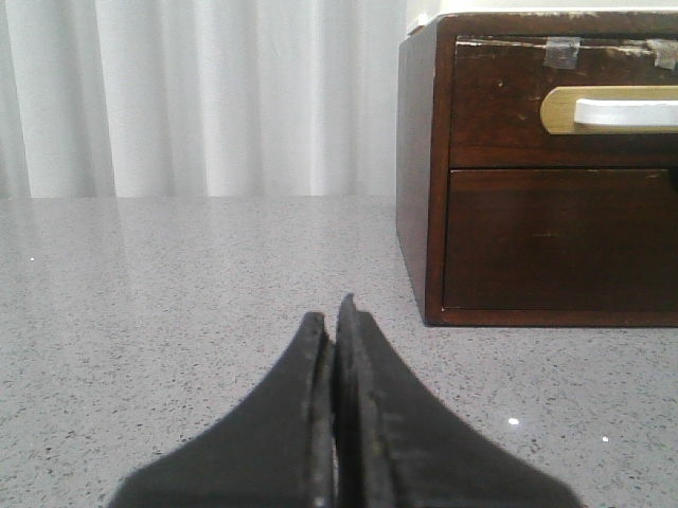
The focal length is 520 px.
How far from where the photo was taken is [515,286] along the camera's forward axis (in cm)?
36.9

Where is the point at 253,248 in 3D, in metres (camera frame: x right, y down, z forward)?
(-0.096, 0.020, 0.575)

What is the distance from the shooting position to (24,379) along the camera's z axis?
328 mm

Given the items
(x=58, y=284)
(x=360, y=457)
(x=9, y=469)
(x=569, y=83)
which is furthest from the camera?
(x=58, y=284)

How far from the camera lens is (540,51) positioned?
324 mm

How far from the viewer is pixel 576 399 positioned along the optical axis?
11.68 inches

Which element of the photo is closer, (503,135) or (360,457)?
(360,457)

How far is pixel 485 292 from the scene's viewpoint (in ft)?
1.220

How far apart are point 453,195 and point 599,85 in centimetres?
11.1

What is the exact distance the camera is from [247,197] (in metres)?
0.830

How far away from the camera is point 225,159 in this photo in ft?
2.653

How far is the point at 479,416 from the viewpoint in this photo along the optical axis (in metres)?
0.284

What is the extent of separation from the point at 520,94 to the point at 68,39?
2.261 feet

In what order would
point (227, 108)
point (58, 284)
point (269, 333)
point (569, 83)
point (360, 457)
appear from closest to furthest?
point (360, 457) → point (569, 83) → point (269, 333) → point (58, 284) → point (227, 108)

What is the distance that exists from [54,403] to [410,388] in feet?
0.949

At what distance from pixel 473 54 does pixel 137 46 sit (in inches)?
23.34

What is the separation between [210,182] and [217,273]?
353mm

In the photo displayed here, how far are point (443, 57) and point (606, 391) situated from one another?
0.223 m

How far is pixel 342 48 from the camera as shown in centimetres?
75.5

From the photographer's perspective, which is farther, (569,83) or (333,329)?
(333,329)

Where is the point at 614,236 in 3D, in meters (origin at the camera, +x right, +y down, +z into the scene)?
(0.186, 0.004, 0.355)

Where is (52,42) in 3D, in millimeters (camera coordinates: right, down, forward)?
(-417, -272, 760)

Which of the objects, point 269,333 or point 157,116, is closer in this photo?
point 269,333
